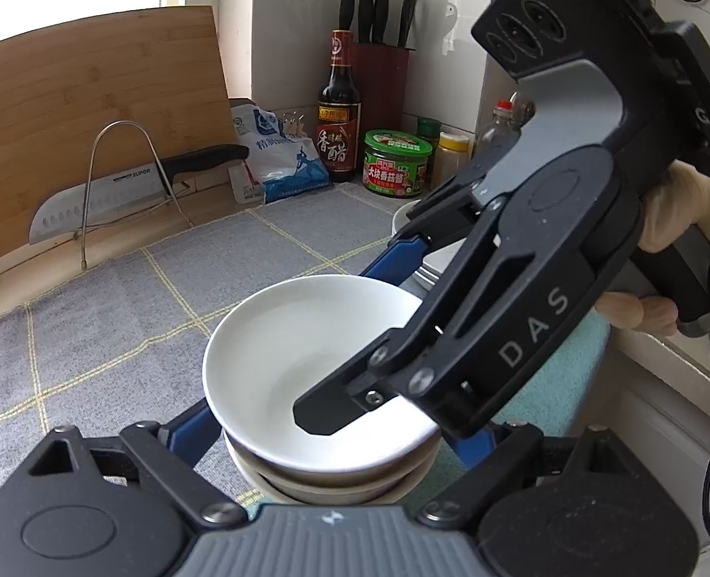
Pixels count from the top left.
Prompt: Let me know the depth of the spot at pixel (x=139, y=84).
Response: 35.0 cm

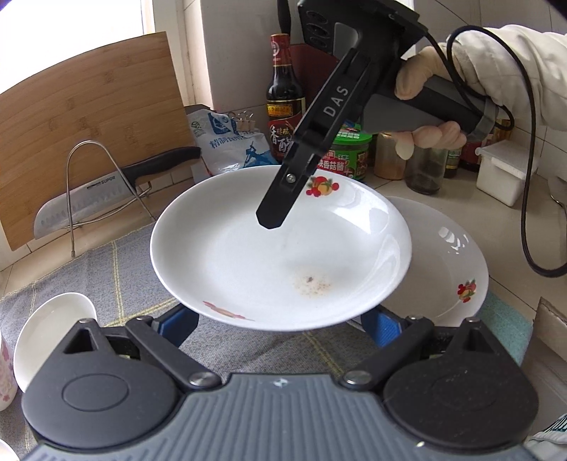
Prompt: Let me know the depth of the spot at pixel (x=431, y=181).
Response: 35.8 cm

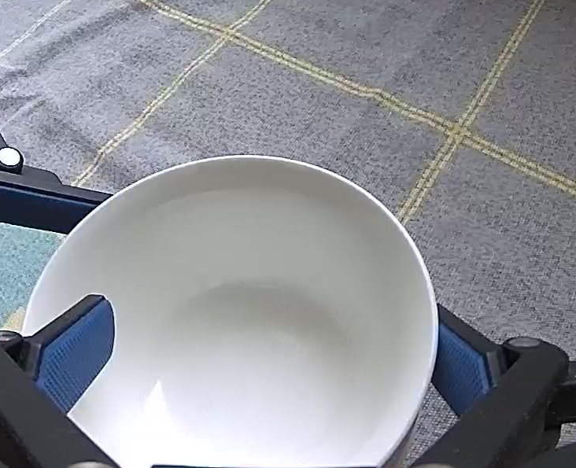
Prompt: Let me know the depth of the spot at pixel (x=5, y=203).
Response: 16.1 cm

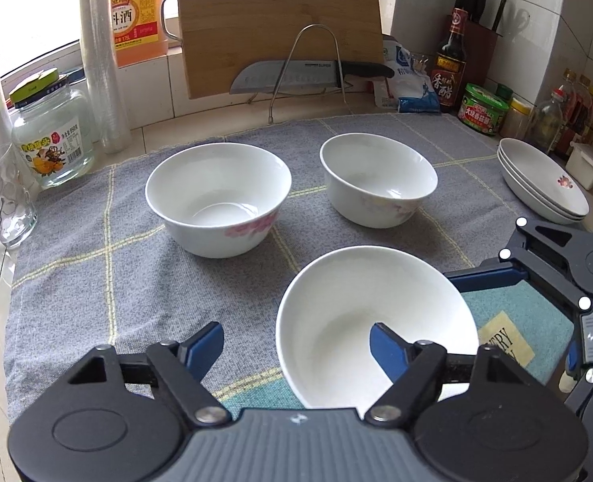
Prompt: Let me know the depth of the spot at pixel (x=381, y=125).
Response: 43.7 cm

